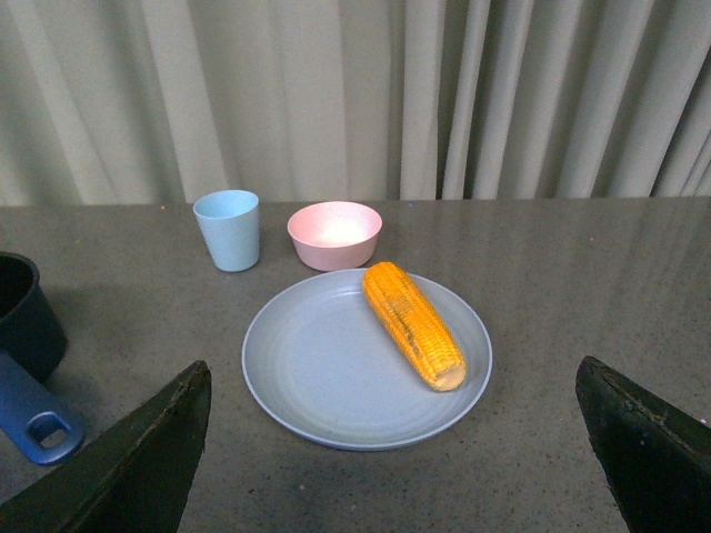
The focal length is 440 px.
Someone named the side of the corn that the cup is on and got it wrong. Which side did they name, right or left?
right
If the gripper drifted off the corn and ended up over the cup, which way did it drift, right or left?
left
